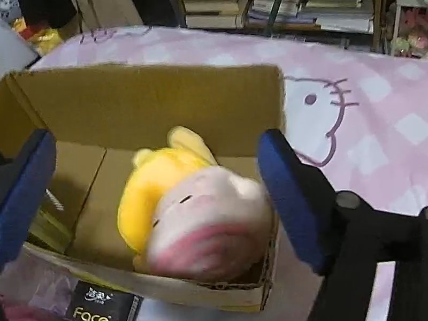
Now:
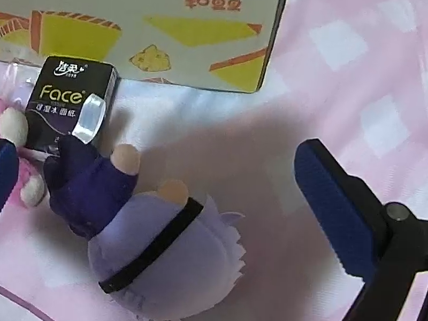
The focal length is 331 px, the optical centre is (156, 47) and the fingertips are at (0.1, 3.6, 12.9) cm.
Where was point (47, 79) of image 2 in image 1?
[79, 302]
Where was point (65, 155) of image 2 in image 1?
out of view
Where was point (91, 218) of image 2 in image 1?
out of view
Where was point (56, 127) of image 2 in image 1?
out of view
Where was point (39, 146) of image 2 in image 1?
out of view
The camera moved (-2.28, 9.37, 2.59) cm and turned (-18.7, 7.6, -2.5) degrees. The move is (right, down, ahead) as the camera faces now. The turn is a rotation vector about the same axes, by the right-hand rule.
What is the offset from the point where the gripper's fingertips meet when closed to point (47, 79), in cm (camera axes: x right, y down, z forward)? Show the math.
In image 1: (79, 302)
Lens distortion: too large to triangulate
Depth ≈ 19.1 cm
Right of the camera ≈ -6.6 cm
Down from the camera ≈ 2.0 cm
Offset = (right, down, depth) - fingertips = (-6.6, 2.0, 19.1) - (0.1, 3.6, 12.9) = (-6.7, -1.6, 6.2) cm
Would closing now pinch that exact spot? no
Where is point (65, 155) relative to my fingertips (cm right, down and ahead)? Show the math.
In image 1: out of view, so can't triangulate
Depth ≈ 14.1 cm
Right of the camera ≈ -4.2 cm
Down from the camera ≈ 4.9 cm
Offset = (right, down, depth) - fingertips = (-4.2, 4.9, 14.1) - (0.1, 3.6, 12.9) = (-4.3, 1.3, 1.2) cm
Would closing now pinch that exact spot? maybe
